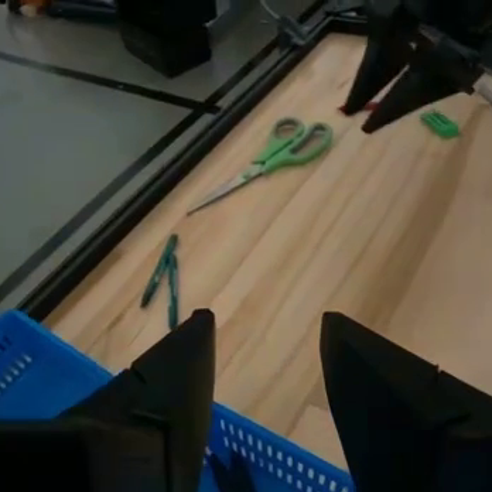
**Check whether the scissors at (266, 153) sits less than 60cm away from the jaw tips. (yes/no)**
yes

